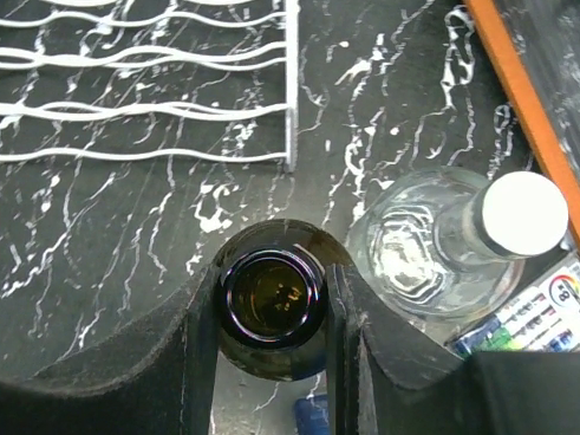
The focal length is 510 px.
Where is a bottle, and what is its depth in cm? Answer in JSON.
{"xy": [271, 293], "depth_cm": 13.1}
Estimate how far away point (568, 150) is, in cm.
44.7
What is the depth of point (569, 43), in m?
0.464
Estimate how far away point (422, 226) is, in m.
0.266
